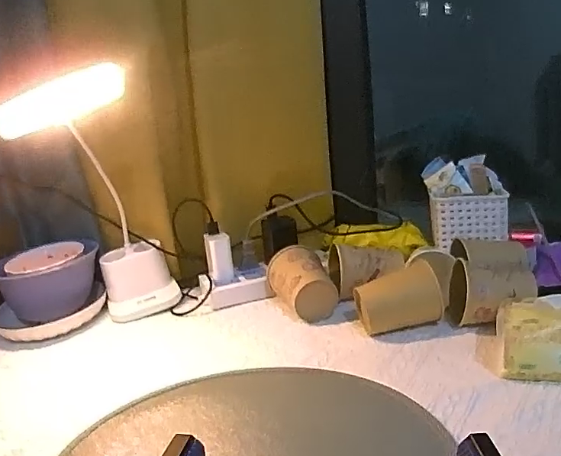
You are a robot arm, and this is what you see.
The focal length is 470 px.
Operator: What's farther from the viewpoint: pixel (153, 425) or pixel (45, 399)?
A: pixel (45, 399) B: pixel (153, 425)
Robot: A
Operator: Looking at this photo, what's the depth of pixel (465, 217)?
A: 56.4 cm B: 106.6 cm
Robot: A
Operator: Which is nearer to us in this shot, pixel (451, 441) or pixel (84, 168)?
A: pixel (84, 168) B: pixel (451, 441)
Robot: B
Operator: Who's farther from the camera here, pixel (494, 202) or pixel (533, 367)?
A: pixel (494, 202) B: pixel (533, 367)
Robot: A
Operator: How distant is pixel (494, 202) from pixel (84, 168)?
A: 55.0 cm B: 167.7 cm C: 292.8 cm D: 96.0 cm
Robot: A
Operator: So how far is pixel (45, 399) from pixel (153, 425)?
A: 9.2 cm B: 23.8 cm C: 14.8 cm
Robot: C
